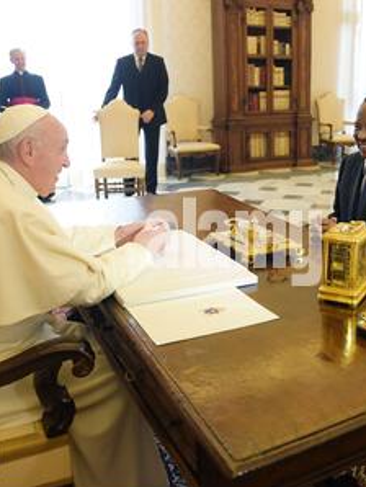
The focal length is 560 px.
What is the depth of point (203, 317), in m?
1.330
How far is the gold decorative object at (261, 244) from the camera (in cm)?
186.9
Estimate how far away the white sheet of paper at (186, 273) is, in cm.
154.7
